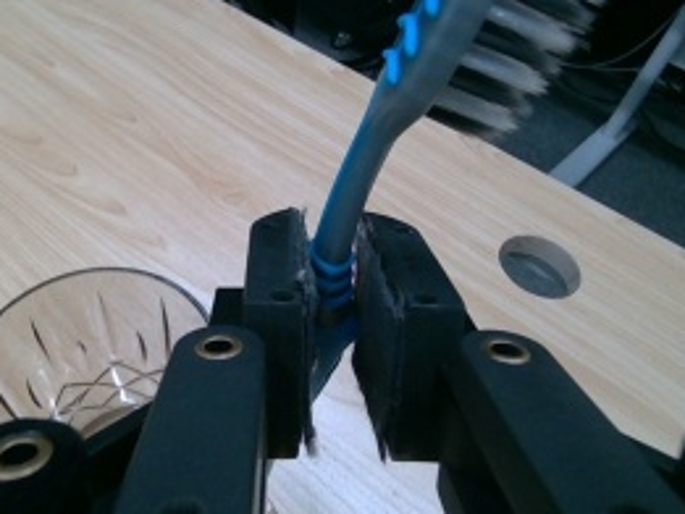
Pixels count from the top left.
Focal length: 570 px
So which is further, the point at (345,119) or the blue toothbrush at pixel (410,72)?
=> The point at (345,119).
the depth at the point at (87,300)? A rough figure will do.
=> Approximately 19 centimetres.
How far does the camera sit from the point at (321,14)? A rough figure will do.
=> Approximately 187 centimetres.
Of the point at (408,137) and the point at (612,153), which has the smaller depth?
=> The point at (408,137).
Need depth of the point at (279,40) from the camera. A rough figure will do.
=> Approximately 49 centimetres.
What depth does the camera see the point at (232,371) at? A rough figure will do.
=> Approximately 7 centimetres.
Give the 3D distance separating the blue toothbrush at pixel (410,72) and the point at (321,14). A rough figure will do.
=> Approximately 196 centimetres.
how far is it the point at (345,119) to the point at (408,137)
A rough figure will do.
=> Approximately 5 centimetres.
